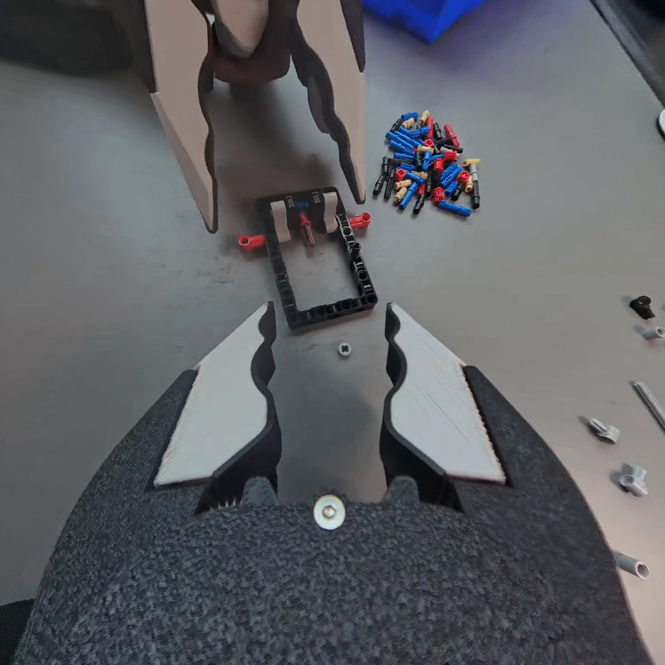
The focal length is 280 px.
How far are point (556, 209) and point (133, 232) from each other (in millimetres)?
303

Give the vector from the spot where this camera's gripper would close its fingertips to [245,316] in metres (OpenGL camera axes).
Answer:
(-0.052, -0.005, -0.013)

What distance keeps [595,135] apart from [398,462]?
0.349m

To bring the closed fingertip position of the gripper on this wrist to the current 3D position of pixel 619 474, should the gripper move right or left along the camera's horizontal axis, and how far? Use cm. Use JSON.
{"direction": "right", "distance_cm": 16.4}

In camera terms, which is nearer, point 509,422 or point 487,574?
point 487,574

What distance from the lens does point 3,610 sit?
109mm

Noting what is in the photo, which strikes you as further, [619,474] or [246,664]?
[619,474]

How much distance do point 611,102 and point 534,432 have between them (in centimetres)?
37.9

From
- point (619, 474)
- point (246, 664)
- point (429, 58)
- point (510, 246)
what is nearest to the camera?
point (246, 664)

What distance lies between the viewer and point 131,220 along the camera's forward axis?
0.176m

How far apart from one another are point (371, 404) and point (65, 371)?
163 mm

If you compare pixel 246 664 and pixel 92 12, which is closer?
pixel 246 664

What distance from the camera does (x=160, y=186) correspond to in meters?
0.186

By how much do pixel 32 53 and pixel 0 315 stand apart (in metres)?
0.202

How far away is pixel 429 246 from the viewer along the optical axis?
0.638 ft

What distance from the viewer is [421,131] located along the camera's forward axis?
215 millimetres

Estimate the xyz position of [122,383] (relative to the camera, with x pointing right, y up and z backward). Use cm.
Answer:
(-11.0, -2.7, -14.7)

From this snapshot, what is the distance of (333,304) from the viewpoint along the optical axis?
16.5 cm

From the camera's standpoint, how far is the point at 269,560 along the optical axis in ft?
0.150

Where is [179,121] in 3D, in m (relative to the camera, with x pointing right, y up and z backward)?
(-0.075, 0.104, -0.137)

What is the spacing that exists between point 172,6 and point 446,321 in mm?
205

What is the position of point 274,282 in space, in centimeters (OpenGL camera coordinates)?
(-3.6, 3.1, -17.4)

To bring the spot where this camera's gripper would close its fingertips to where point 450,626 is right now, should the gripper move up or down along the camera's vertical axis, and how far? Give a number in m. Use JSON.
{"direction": "down", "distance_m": 0.056}

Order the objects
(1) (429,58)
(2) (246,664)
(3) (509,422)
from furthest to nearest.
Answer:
(1) (429,58) → (3) (509,422) → (2) (246,664)

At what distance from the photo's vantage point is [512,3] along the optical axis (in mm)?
301

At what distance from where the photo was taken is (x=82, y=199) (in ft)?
0.581

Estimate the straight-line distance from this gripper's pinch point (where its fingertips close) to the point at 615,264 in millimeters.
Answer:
219
